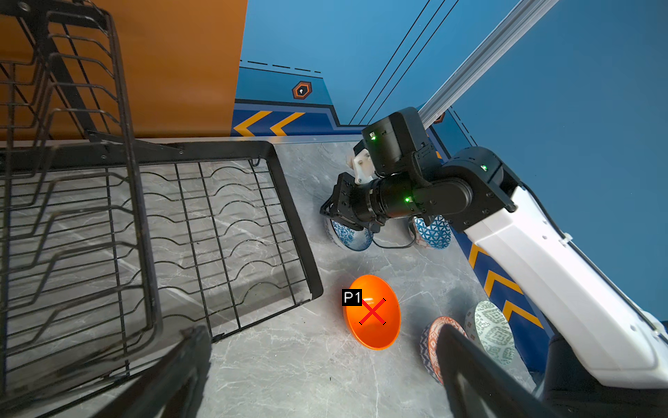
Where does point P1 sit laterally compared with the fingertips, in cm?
right 9.2 cm
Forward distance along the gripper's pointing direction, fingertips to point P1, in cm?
24.6 cm
